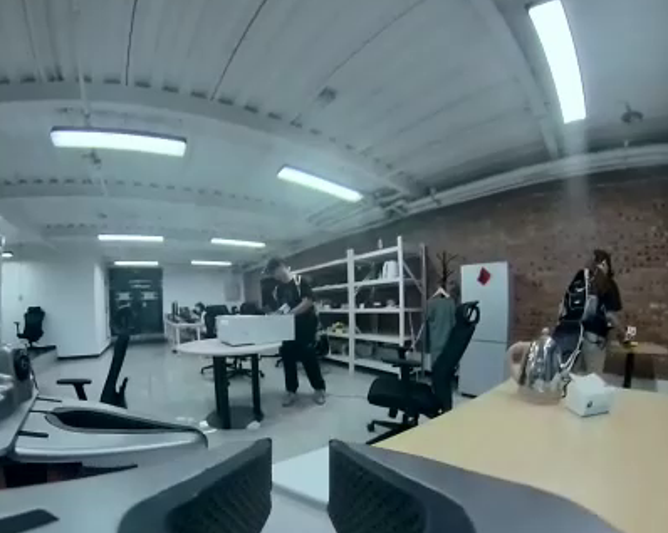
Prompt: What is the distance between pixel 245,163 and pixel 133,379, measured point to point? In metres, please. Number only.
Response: 3.56

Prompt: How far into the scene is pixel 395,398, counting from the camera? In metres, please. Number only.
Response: 1.50

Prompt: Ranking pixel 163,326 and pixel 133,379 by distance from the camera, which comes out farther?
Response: pixel 163,326

